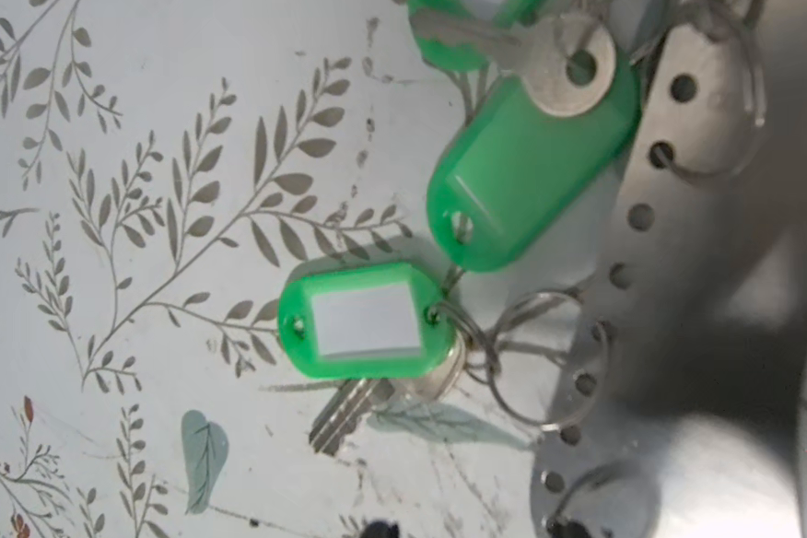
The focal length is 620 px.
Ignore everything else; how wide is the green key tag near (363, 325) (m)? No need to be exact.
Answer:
0.02 metres.
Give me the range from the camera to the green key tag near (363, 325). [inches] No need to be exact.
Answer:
5 inches.
